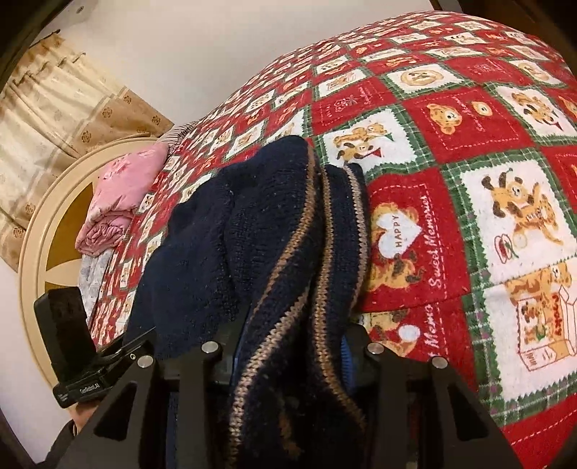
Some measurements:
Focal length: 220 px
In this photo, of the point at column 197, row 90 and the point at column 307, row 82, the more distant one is the point at column 197, row 90.
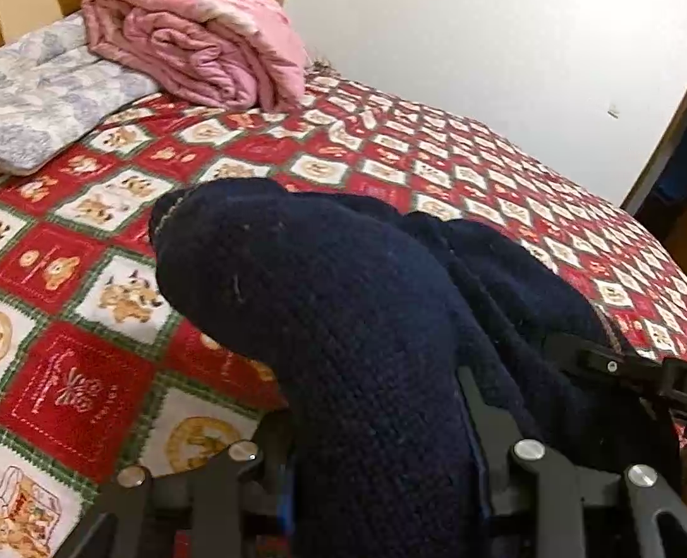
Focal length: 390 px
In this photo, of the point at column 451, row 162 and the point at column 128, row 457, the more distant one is the point at column 451, row 162.
